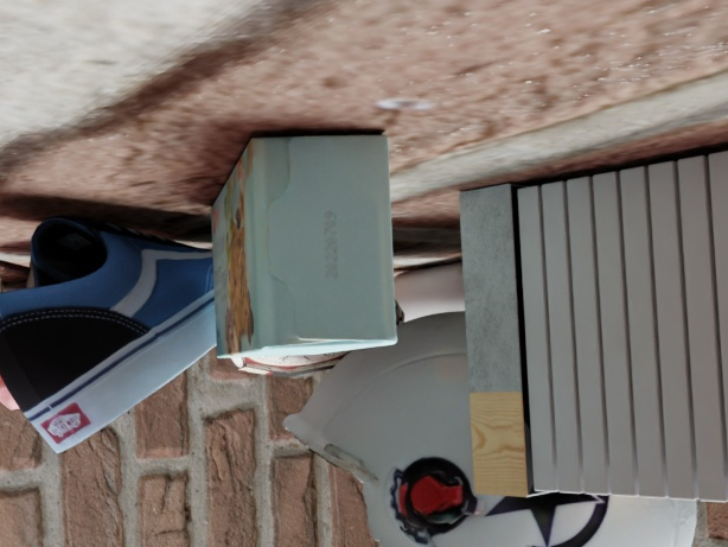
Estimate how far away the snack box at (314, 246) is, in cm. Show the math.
Opposite edges: (303, 135), (303, 355)
Real size ≈ 9.2 cm
Size in pixels = 355 - 135 = 220 px
Focal length ≈ 1090 px
Depth = focal length · real size / size in pixels = 1090 · 9.2 / 220 = 45.6 cm
